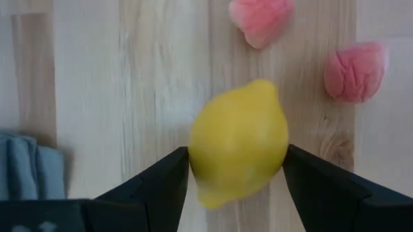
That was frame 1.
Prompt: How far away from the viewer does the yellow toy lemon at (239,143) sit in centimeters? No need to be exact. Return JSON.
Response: {"estimate_cm": 9}

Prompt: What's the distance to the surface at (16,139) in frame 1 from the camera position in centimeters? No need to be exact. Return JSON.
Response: {"estimate_cm": 13}

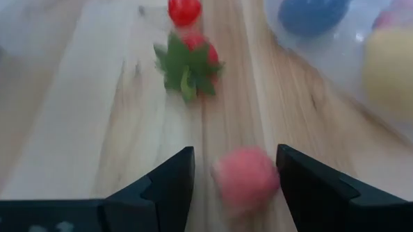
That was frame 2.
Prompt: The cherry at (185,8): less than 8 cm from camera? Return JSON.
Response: {"estimate": false}

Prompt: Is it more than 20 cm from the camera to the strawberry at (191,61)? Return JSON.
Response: {"estimate": false}

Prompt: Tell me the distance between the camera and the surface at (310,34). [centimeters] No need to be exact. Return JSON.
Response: {"estimate_cm": 14}

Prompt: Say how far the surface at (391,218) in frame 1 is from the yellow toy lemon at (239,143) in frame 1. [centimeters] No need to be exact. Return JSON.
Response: {"estimate_cm": 5}

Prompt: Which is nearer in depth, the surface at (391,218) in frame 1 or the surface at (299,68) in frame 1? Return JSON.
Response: {"estimate": "surface at (391,218) in frame 1"}

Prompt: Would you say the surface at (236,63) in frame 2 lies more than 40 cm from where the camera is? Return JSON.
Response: {"estimate": false}

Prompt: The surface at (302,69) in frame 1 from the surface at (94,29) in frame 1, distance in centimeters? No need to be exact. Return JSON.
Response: {"estimate_cm": 12}

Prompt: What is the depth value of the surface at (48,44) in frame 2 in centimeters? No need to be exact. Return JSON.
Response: {"estimate_cm": 17}

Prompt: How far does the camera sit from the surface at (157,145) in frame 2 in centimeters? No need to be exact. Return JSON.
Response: {"estimate_cm": 12}

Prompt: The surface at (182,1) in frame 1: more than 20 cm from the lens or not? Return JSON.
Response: {"estimate": false}

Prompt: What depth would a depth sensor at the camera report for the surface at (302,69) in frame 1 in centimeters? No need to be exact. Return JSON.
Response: {"estimate_cm": 12}

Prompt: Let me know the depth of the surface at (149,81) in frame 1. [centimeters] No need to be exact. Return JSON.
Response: {"estimate_cm": 13}

